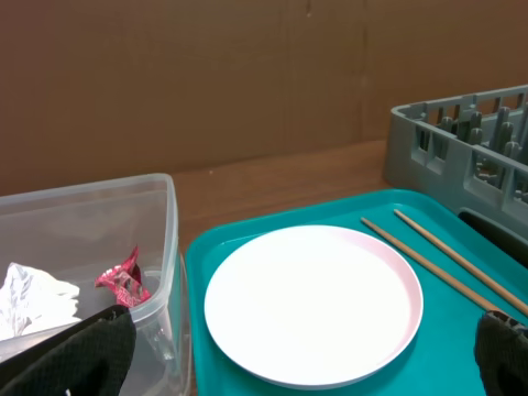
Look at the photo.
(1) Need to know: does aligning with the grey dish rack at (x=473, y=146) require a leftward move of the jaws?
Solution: nope
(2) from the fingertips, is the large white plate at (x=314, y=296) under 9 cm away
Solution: nope
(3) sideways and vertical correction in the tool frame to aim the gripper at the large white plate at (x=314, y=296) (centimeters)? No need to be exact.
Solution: 1 right; 15 down
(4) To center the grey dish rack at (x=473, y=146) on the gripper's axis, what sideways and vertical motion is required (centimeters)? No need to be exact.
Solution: 18 right; 4 down
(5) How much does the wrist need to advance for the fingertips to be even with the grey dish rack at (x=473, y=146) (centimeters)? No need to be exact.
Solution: 30
